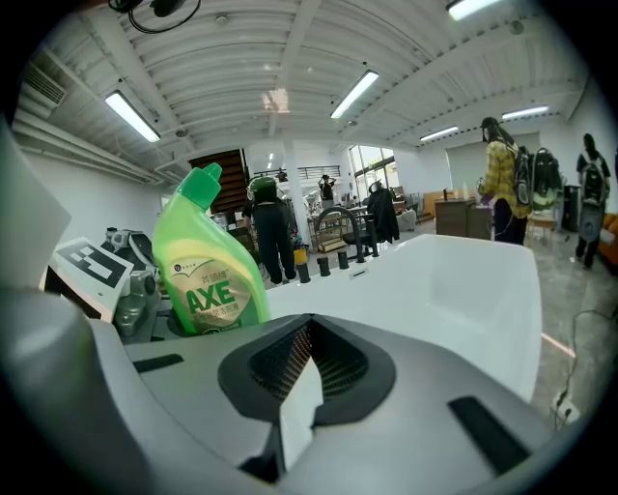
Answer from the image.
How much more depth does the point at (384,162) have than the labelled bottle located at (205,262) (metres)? About 4.28 meters.
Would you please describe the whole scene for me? This is a wide, fisheye view of a bright indoor workspace with a white beamed ceiling and strip lights. In the foreground are grey gripper parts, a bottle of cleaner and a large white basin. Several standing figures, some wearing backpacks, and various furniture and equipment can be seen further back.
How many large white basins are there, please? Just one.
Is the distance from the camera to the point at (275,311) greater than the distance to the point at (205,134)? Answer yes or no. No.
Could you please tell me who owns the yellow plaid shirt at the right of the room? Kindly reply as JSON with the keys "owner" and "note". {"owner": null, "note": "The photo doesn't show who owns the shirt, so I can't tell."}
